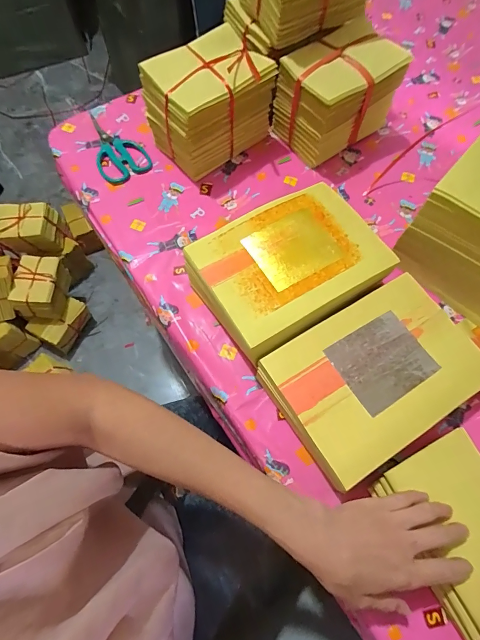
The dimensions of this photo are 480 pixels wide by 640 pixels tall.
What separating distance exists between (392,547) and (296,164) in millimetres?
548

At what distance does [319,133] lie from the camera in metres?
0.538

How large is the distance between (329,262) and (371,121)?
32.3 cm

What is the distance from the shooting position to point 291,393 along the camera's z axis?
39.9 cm

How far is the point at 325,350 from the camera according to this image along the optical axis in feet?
1.383

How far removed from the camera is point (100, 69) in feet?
5.716

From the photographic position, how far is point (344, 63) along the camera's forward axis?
50.7 centimetres

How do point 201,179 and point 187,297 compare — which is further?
point 201,179

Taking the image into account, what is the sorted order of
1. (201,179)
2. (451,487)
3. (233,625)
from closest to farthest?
(451,487) < (201,179) < (233,625)

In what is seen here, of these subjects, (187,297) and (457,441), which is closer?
(457,441)

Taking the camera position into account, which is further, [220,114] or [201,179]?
[201,179]

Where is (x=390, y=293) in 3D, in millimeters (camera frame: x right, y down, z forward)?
(188, -33, 449)

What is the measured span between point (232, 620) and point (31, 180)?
5.713 feet

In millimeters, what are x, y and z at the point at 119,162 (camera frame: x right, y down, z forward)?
(-198, -258, 591)

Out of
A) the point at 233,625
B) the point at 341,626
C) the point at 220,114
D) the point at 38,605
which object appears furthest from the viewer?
the point at 233,625

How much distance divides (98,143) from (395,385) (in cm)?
59.5

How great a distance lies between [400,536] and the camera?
32.4cm

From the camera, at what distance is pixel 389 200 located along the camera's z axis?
0.584 m

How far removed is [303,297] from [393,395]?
0.490 ft

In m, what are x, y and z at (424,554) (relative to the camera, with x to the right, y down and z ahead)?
(0.167, 0.212, 0.326)

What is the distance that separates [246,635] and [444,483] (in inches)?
31.65

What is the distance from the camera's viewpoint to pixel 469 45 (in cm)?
72.8

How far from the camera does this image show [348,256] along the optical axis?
1.496 ft
